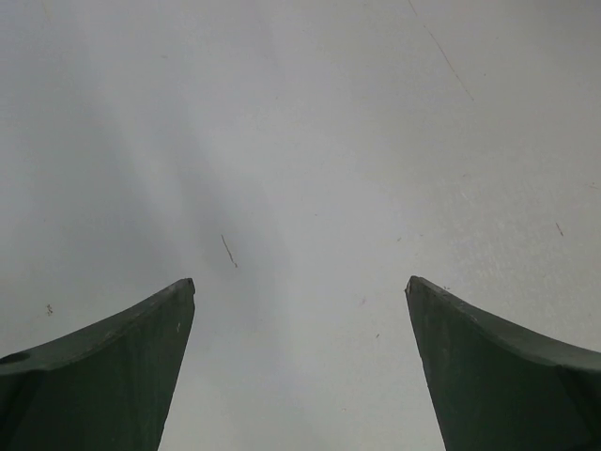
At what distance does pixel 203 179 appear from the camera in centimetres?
25.7

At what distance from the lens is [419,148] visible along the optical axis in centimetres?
25.6

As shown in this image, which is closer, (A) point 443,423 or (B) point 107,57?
(A) point 443,423

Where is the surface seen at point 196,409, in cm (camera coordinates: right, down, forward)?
(-7.9, 12.7, 26.3)

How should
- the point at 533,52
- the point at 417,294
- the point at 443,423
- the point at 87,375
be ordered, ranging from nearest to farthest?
the point at 87,375 → the point at 443,423 → the point at 417,294 → the point at 533,52

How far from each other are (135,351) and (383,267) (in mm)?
194

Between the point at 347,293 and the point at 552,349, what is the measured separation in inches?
7.20

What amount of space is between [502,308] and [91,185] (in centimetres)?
30.8

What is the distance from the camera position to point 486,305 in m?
0.262

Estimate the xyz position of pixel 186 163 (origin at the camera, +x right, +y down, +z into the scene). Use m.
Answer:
(-0.084, -0.050, 0.256)

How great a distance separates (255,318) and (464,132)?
0.653ft

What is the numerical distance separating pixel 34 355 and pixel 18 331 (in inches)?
9.50

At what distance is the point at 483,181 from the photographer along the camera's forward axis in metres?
0.257

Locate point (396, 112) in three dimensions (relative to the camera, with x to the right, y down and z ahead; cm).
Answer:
(6.5, -8.6, 25.5)

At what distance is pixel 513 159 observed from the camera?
10.08 inches

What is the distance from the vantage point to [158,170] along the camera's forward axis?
0.840 ft

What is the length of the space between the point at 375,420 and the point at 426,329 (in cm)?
17.1

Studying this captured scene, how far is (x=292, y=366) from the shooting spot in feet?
0.863

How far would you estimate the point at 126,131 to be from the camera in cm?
25.5

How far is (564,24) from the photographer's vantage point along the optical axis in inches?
9.84

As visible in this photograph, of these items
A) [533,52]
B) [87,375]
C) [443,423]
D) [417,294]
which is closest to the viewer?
[87,375]

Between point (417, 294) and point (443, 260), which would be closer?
point (417, 294)
